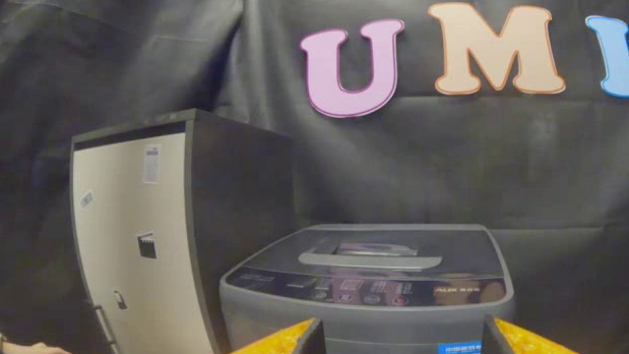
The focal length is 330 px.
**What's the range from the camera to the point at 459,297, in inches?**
11.6 in.

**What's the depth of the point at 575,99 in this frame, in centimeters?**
61.3 cm.

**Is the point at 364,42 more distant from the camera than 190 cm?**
No.

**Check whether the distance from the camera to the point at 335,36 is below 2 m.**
Yes.

